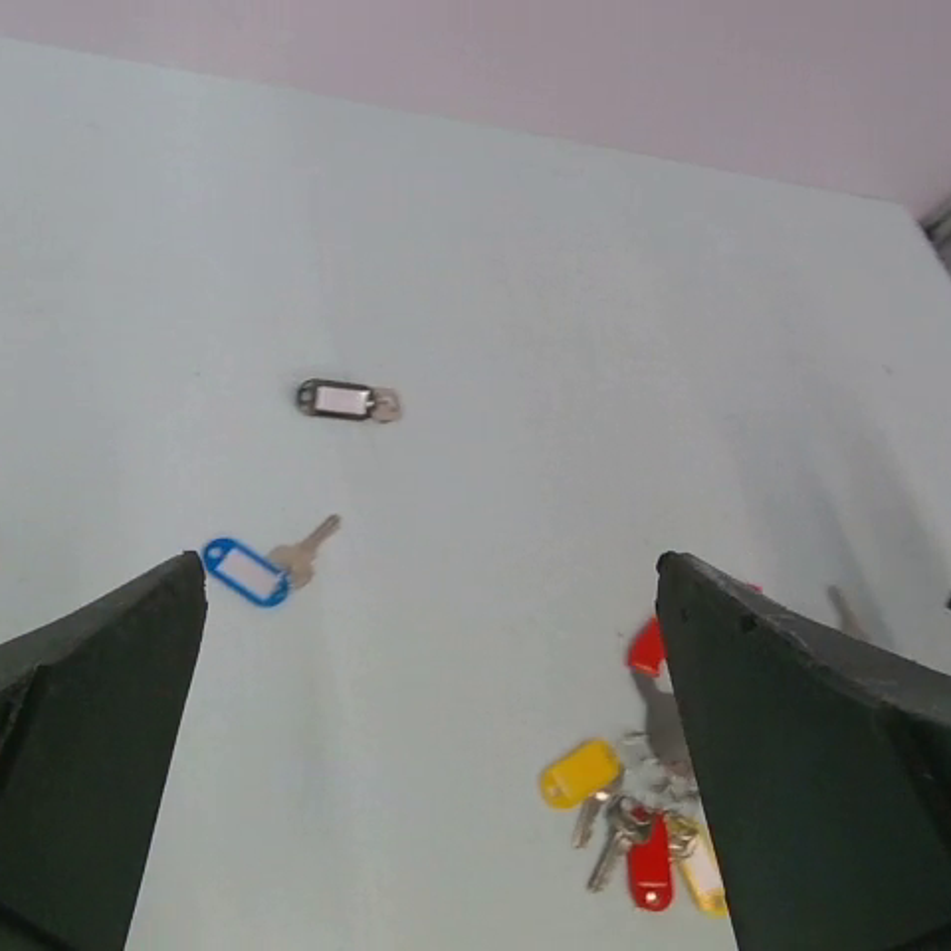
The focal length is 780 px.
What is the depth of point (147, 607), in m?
0.120
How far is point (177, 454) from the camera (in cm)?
41.9
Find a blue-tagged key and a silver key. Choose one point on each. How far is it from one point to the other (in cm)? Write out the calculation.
Blue-tagged key: at (234, 563), depth ≈ 39.7 cm
Silver key: at (631, 831), depth ≈ 39.9 cm
Difference in the image plane ≈ 24.7 cm
Depth difference = 39.9 − 39.7 = 0.2 cm
Straight-line distance = √(difference in the image plane² + depth difference²) = √(24.7² + 0.2²) = 24.7 cm
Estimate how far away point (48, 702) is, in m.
0.090
